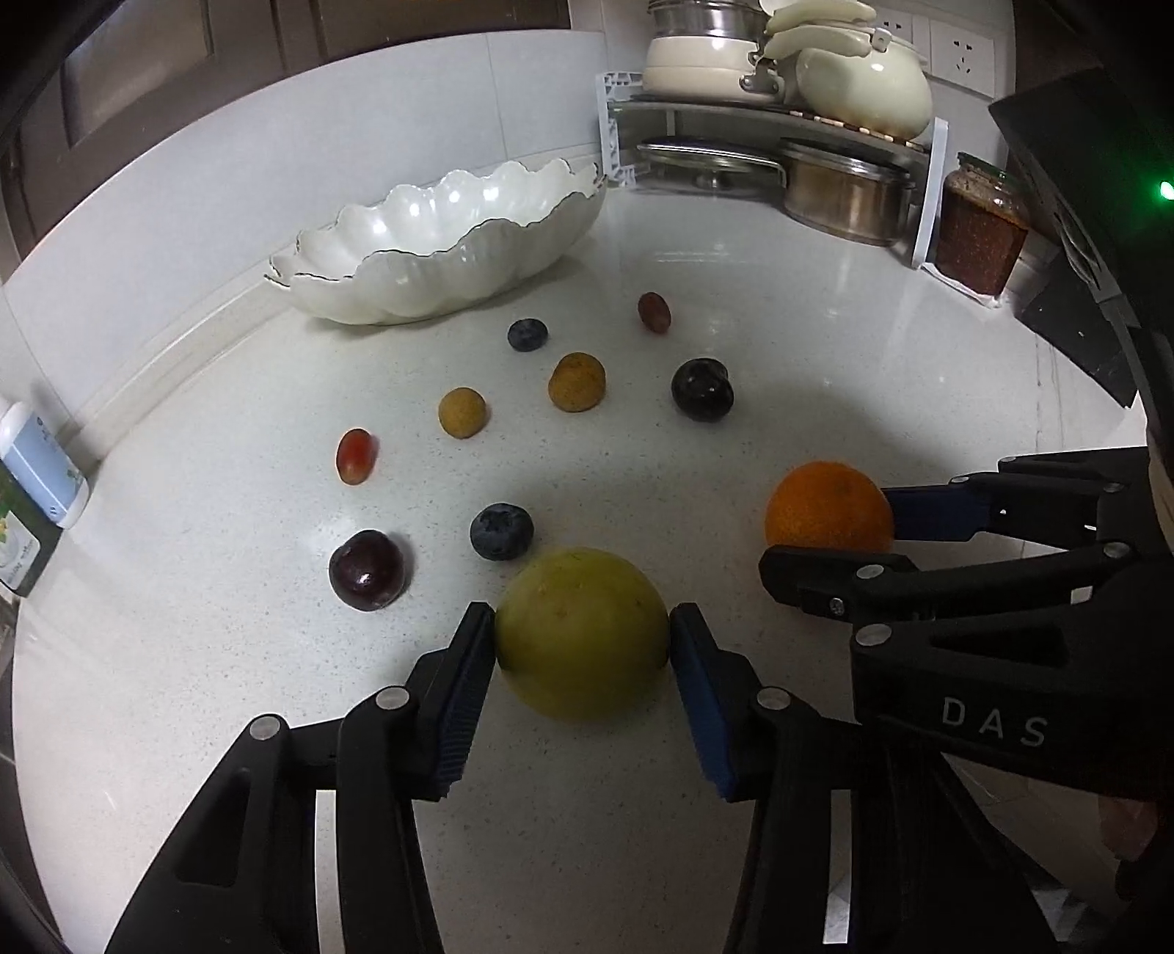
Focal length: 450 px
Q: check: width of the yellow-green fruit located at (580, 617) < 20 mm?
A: nope
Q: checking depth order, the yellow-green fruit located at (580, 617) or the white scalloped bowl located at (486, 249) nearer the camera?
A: The yellow-green fruit, by the look of it.
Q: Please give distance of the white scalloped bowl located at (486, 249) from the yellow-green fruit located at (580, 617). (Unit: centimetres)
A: That's roughly 21.8 cm.
